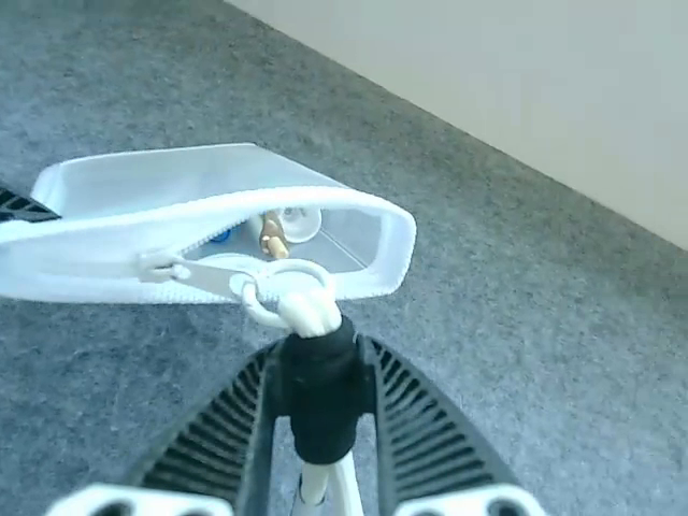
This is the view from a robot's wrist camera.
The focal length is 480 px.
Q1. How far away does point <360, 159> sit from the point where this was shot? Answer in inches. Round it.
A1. 15 in

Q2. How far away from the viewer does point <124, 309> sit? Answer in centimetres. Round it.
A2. 25 cm

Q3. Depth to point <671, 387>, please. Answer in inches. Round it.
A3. 14 in

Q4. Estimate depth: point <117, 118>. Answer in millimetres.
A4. 321 mm

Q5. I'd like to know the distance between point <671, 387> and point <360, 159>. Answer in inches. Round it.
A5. 11 in

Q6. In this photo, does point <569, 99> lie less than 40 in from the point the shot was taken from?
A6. yes

